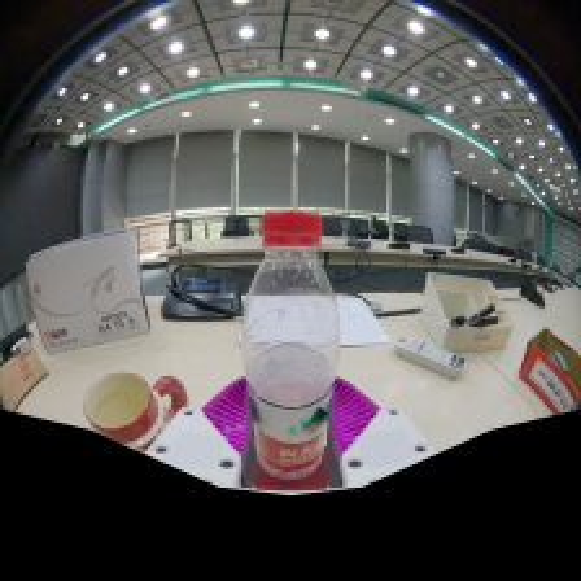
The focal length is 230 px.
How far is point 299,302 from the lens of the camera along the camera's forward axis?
0.098m

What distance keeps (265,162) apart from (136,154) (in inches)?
128.58

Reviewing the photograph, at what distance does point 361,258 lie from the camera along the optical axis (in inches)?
65.91

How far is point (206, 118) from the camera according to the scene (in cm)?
323.0

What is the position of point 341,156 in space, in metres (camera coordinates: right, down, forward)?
(1.249, -3.362, 4.954)

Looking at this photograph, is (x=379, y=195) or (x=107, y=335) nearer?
(x=107, y=335)

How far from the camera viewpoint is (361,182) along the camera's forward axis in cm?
528.3

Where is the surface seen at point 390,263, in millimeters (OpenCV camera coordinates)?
(799, -212, 1713)

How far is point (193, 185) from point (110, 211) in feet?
6.586

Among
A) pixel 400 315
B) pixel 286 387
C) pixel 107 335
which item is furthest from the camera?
pixel 400 315

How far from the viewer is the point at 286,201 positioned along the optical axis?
5.030 m

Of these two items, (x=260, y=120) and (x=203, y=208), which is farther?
(x=203, y=208)

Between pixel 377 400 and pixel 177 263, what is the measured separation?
167.6cm

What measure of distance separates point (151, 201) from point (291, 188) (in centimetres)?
331.8

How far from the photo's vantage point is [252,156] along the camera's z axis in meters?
4.499

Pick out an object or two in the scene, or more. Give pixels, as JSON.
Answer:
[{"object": "clear bottle", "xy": [289, 351]}]

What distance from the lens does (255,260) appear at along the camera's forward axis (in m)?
1.662

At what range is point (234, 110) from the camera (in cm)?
308.1
